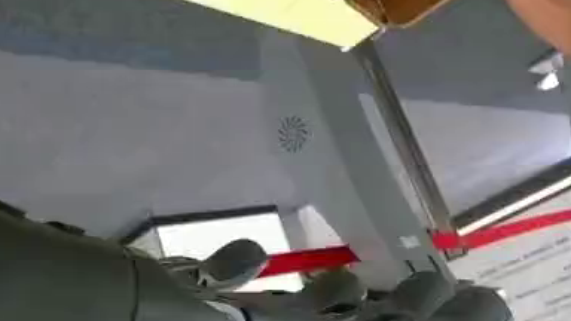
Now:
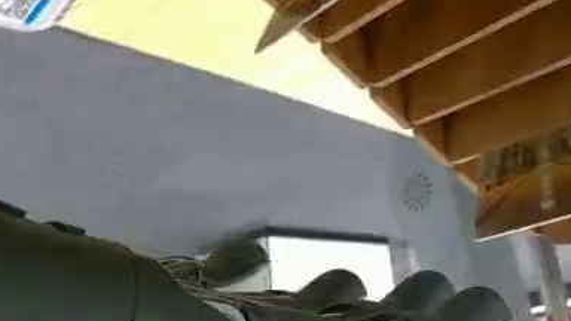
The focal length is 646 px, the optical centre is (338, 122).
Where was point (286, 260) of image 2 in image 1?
[179, 247]
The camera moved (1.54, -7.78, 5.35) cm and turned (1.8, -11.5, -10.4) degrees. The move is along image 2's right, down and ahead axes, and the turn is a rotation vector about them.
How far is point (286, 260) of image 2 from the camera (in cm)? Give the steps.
Match in image 1: (179, 247)
Lens distortion: small
Corrected for the turn = (179, 247) rotated by (-1.8, 11.5, 10.4) degrees = (290, 245)
Disparity in y = 245 - 260 = -15 px
Pixels from centre = 245 - 122 = 123 px
Depth = (focal length · move down - pixels from centre · move ahead) / disparity = (646 · (-7.78) - 123 · 5.35) / (-15) = (-5025.88 - 658.05) / (-15) = -5683.93 / (-15) = 378.9 cm
